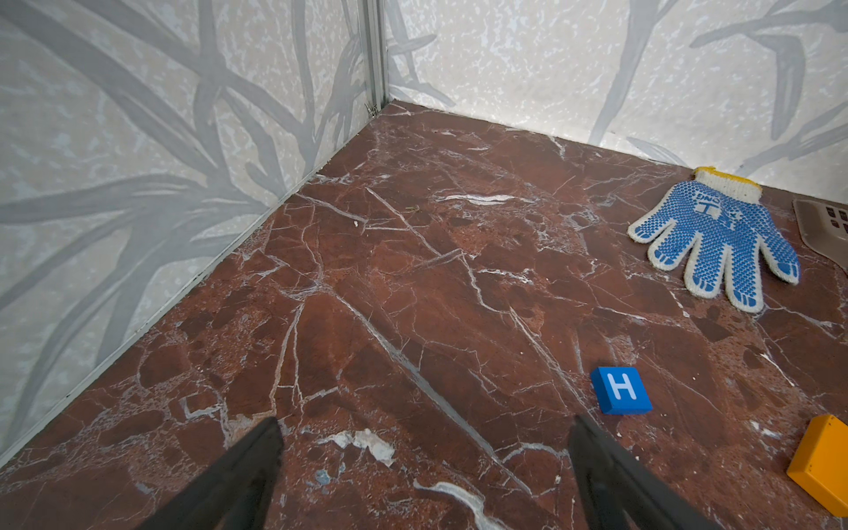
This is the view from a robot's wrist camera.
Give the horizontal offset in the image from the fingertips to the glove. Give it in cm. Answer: Looks like 34.6 cm to the right.
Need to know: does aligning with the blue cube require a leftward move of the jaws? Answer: No
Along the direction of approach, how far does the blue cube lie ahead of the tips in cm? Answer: Approx. 9.6 cm.
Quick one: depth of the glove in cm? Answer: 35.0 cm.
